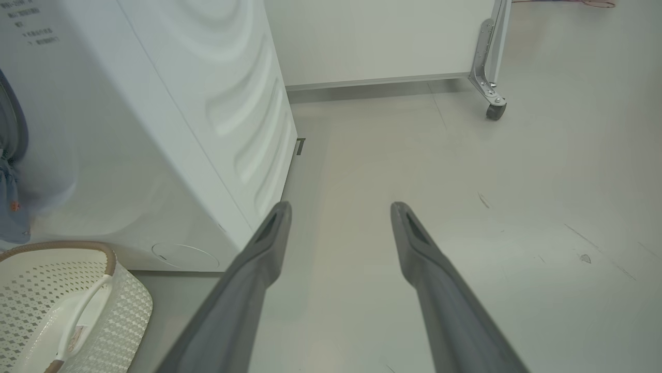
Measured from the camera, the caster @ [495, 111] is 29.8 inches away.
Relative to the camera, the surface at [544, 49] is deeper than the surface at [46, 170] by 30.7 inches.
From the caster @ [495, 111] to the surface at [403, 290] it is 25.5 inches.
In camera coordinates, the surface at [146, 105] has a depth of 9.7 inches.
